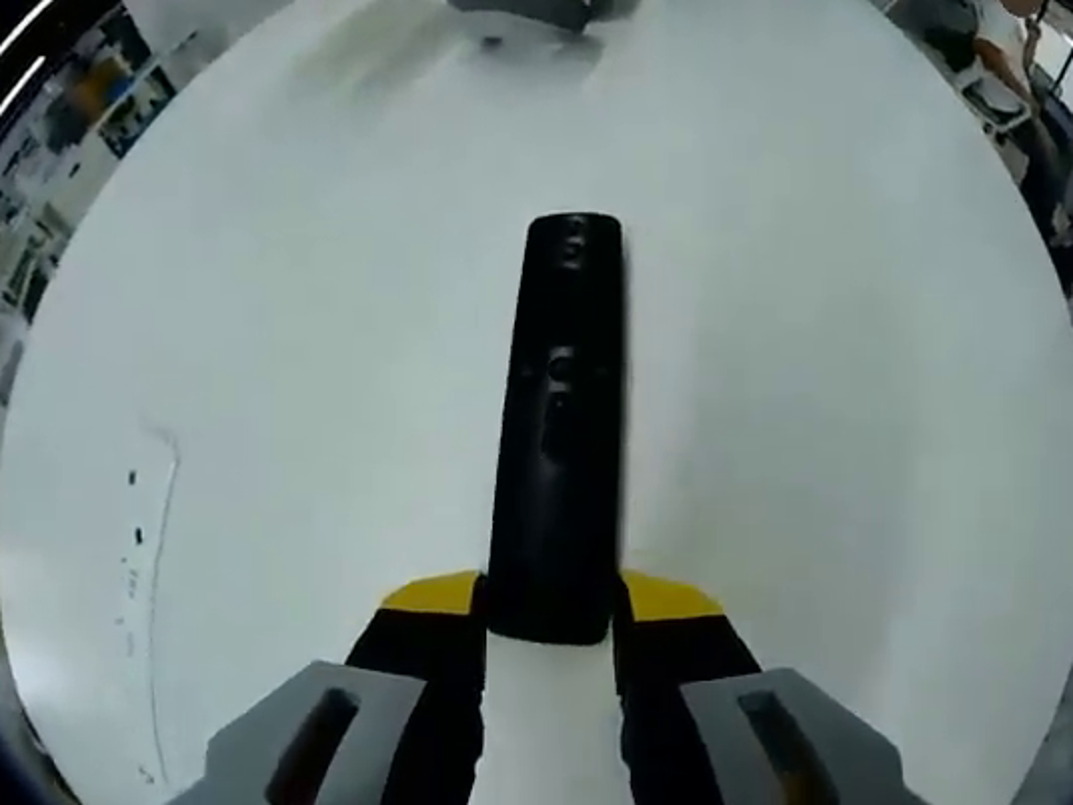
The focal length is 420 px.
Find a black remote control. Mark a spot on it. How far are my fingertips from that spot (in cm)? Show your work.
Where the fingertips would meet: at (548, 527), depth ≈ 12.4 cm
Black remote control: at (555, 537), depth ≈ 11.1 cm
Ahead = object depth - fingertip depth = 11.1 - 12.4 = -1.3 cm
Right of the fingertips ≈ 0.2 cm
Down from the fingertips ≈ -0.2 cm
Distance = sqrt(ahead^2 + right^2 + down^2) = sqrt((-1.3)^2 + 0.2^2 + (-0.2)^2) = 1.3 cm
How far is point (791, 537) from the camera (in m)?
0.12
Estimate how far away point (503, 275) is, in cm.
16.6
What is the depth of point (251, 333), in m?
0.17
